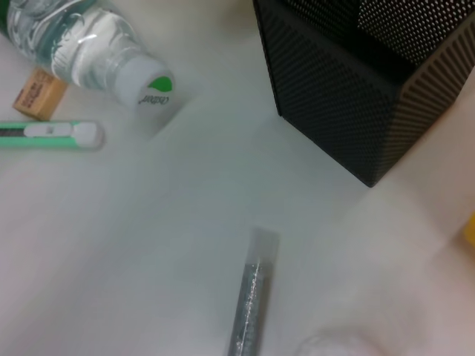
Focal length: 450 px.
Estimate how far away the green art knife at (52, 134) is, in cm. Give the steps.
Real size ≈ 1.6 cm
Edge pixels: (52, 122), (52, 147)
Apparent size = 147 − 122 = 25 px
Depth = focal length × real size ÷ apparent size = 450 × 1.6 ÷ 25 = 28.8 cm
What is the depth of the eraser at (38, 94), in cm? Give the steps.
Real size ≈ 2.6 cm
Edge pixels: (23, 86), (56, 105)
Apparent size = √((56 − 23)² + (105 − 86)²) = 38 px
Depth = focal length × real size ÷ apparent size = 450 × 2.6 ÷ 38 = 30.8 cm
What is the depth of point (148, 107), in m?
0.262
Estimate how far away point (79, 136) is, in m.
0.287
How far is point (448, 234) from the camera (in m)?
0.230
